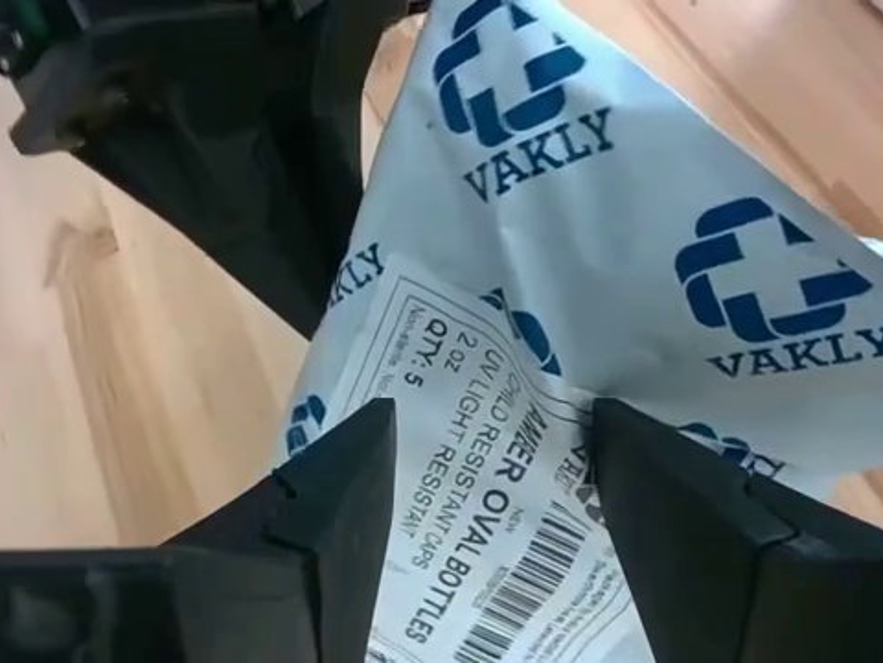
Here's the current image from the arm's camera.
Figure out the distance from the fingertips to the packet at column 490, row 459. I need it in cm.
0.9cm
